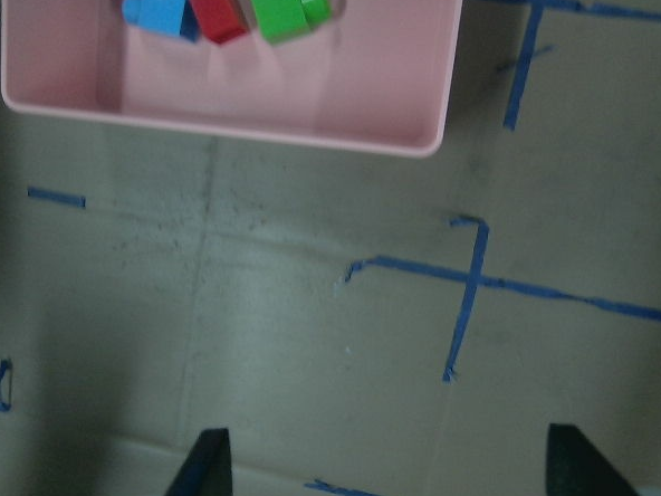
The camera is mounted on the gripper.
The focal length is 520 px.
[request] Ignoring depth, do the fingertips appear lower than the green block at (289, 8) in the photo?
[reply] yes
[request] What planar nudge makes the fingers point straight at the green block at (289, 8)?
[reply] left by 5.8 cm, up by 22.0 cm
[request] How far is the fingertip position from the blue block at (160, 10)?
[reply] roughly 39.6 cm
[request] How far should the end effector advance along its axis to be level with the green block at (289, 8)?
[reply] roughly 27.3 cm
